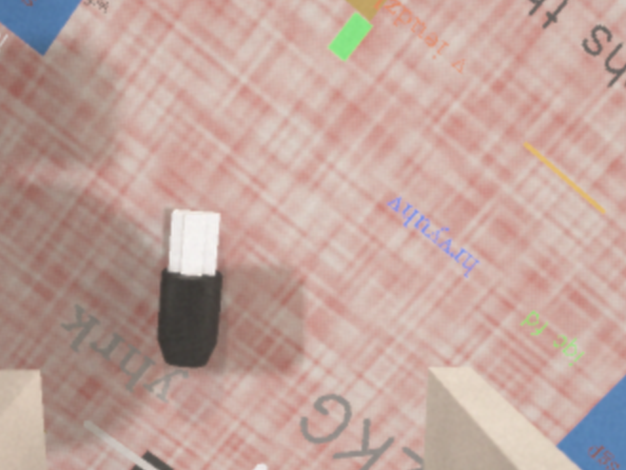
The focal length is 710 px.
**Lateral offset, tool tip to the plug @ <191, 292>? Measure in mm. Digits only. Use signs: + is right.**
-10

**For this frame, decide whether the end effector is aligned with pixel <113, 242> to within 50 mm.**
Yep.

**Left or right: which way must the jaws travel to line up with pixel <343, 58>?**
right

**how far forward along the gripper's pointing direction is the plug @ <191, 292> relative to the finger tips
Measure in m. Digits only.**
0.058

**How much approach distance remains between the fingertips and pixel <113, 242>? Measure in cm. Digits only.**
7.1

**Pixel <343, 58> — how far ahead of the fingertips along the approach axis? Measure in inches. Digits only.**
2.7

